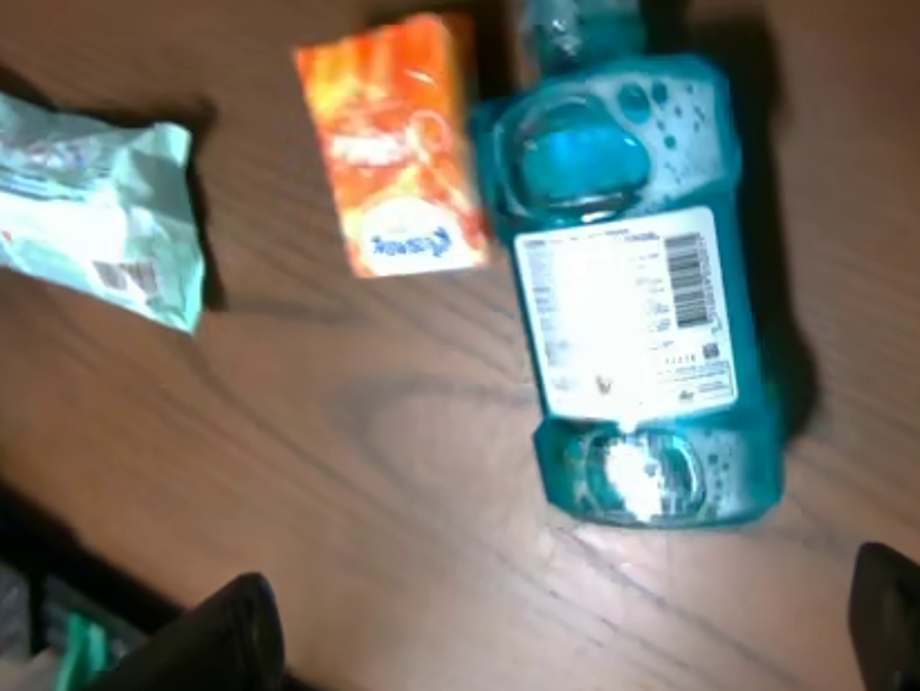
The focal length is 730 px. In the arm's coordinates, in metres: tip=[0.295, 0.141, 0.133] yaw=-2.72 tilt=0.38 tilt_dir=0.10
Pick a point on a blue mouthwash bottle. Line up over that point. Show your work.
Blue mouthwash bottle: pixel (629, 315)
Where the gripper would land: (694, 364)
Offset right in the image ≈ -0.018 m
Offset up in the image ≈ 0.013 m
Image right, in the arm's axes = (cos(yaw), sin(yaw)) = (cos(-2.72), sin(-2.72)) = (-0.912, -0.409)
Image up, in the arm's axes = (-sin(yaw), cos(yaw)) = (0.409, -0.912)
Move = offset right × image right + offset up × image up = -0.018 × (-0.912, -0.409) + 0.013 × (0.409, -0.912) = (0.022, -0.004) m
Target = tip + move = (0.295, 0.141) + (0.022, -0.004) = (0.317, 0.137) m
Distance to move = √(0.022² + (-0.004)²) = 0.022 m
Lined up before moving (within 0.02 m)? 0.022 ≥ 0.02, so no
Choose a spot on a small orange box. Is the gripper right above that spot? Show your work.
Small orange box: pixel (389, 142)
Where the gripper would land: (694, 364)
Offset right in the image ≈ -0.095 m
Offset up in the image ≈ 0.056 m
Image right, in the arm's axes = (cos(yaw), sin(yaw)) = (cos(-2.72), sin(-2.72)) = (-0.912, -0.409)
Image up, in the arm's axes = (-sin(yaw), cos(yaw)) = (0.409, -0.912)
Move = offset right × image right + offset up × image up = -0.095 × (-0.912, -0.409) + 0.056 × (0.409, -0.912) = (0.110, -0.012) m
Target = tip + move = (0.295, 0.141) + (0.110, -0.012) = (0.405, 0.129) m
Distance to move = √(0.110² + (-0.012)²) = 0.111 m
Lined up (within 0.02 m)? 0.111 ≥ 0.02, so no
